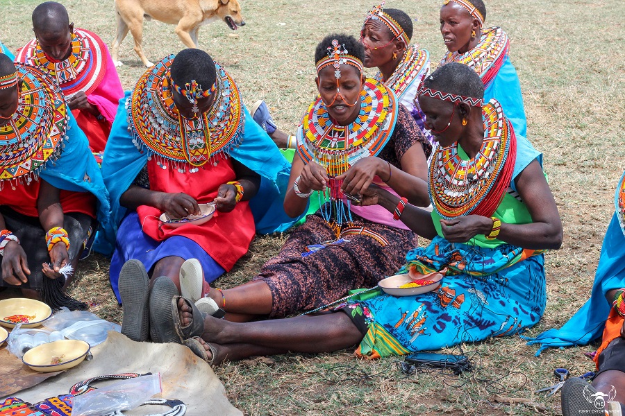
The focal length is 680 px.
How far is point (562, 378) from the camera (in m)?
3.125
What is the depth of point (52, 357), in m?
3.346
